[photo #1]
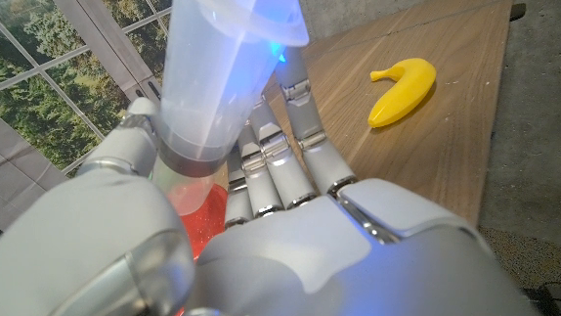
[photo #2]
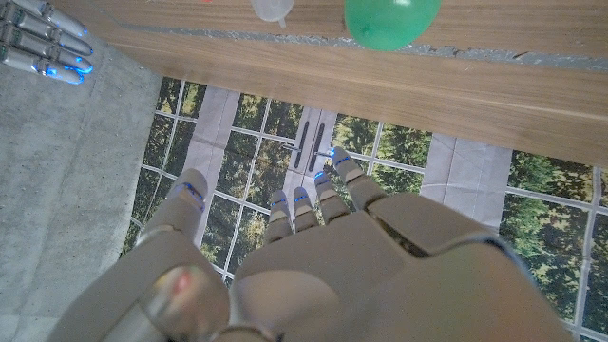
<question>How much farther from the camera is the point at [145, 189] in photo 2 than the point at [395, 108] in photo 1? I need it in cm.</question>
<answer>53.0 cm</answer>
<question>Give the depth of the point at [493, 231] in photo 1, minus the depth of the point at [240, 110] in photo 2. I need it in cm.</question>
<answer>24.4 cm</answer>
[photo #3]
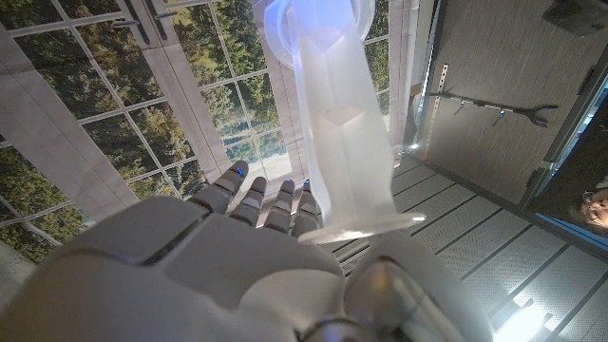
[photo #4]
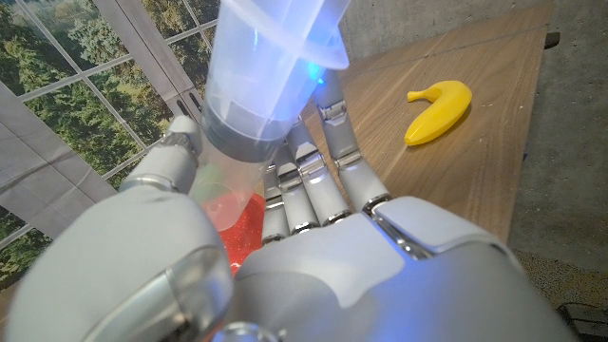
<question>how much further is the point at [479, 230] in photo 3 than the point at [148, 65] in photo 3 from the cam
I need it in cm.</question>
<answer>about 102.2 cm</answer>
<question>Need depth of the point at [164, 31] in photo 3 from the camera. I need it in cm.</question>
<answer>about 58.3 cm</answer>
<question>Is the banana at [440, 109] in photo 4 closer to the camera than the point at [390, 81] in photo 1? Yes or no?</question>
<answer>yes</answer>
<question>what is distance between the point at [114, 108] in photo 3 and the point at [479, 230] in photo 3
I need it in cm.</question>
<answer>about 219.2 cm</answer>
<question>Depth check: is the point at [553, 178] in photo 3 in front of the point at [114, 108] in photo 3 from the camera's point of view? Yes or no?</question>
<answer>no</answer>
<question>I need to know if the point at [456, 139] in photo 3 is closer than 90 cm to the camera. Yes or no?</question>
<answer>no</answer>
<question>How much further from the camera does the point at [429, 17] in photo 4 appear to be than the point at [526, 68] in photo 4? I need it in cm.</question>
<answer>about 36.9 cm</answer>
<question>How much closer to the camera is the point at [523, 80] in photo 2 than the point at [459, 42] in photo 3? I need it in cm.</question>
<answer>142.7 cm</answer>
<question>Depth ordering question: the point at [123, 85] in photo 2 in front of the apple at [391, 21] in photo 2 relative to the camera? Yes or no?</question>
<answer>no</answer>
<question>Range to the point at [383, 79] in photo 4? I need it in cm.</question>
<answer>about 56.3 cm</answer>
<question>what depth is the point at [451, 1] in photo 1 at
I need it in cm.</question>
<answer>about 58.9 cm</answer>
